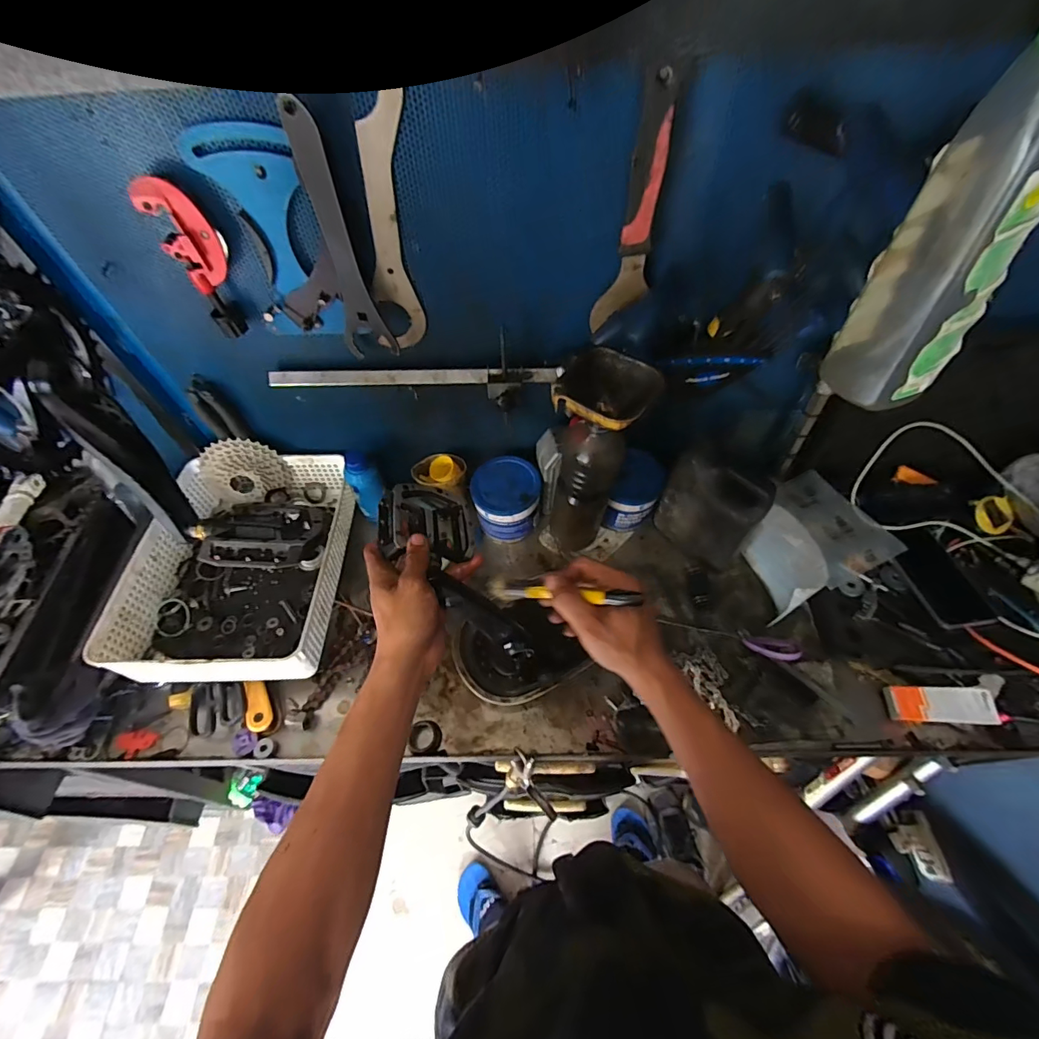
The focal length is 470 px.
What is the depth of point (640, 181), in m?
0.44
